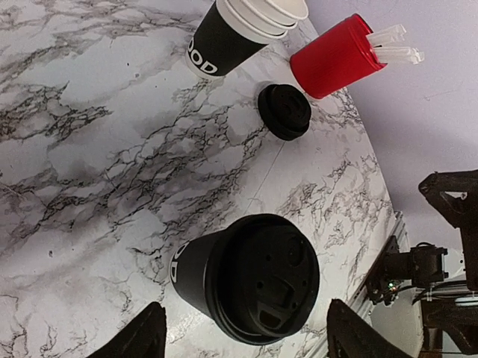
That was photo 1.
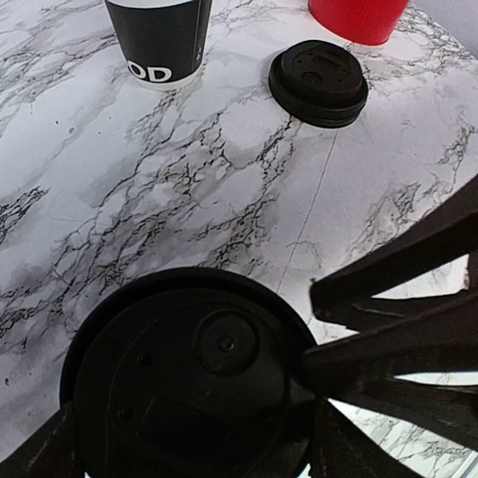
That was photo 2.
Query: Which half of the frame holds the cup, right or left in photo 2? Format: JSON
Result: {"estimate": "left"}
